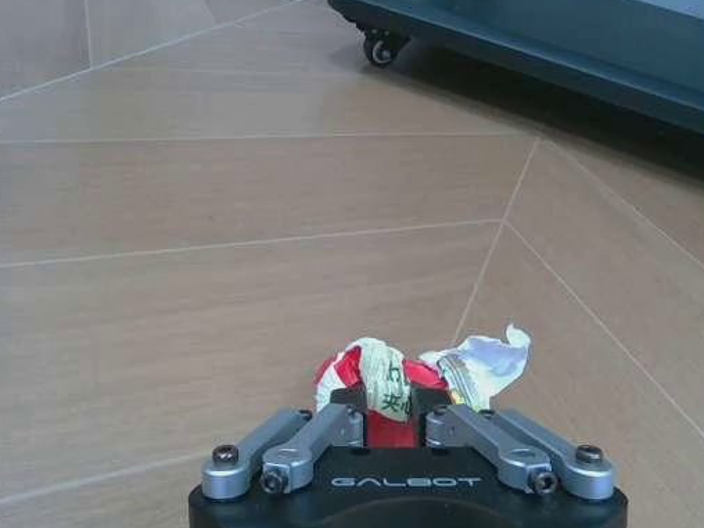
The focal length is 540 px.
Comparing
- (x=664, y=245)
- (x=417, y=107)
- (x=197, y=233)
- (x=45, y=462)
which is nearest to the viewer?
(x=45, y=462)

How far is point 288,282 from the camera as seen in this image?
327mm

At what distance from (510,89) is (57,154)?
501 mm

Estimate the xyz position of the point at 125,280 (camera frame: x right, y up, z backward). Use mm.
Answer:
(-126, -9, -304)

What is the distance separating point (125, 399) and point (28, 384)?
44 mm

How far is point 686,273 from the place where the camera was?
1.341 ft

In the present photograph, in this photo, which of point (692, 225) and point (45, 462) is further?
point (692, 225)

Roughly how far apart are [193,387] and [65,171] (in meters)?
0.209

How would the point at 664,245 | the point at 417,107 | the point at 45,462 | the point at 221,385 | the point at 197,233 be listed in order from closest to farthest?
the point at 45,462 < the point at 221,385 < the point at 197,233 < the point at 664,245 < the point at 417,107

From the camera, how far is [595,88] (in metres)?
0.507

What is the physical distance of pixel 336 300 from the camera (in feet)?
1.055

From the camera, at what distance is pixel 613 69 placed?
0.506m

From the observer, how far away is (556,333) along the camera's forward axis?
332 mm

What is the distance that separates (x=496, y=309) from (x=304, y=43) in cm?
46.6

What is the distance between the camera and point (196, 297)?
30.4 cm

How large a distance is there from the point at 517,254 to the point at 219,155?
0.782 ft

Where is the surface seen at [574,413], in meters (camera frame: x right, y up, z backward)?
(0.118, -0.080, -0.284)

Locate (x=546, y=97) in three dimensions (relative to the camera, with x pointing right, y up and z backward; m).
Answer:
(0.236, 0.202, -0.657)

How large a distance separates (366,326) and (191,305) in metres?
0.097

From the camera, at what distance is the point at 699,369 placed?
32.8cm

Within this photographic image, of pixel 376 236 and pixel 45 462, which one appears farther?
pixel 376 236

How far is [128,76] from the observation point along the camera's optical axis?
51.0 cm

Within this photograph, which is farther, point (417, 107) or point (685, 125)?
point (417, 107)
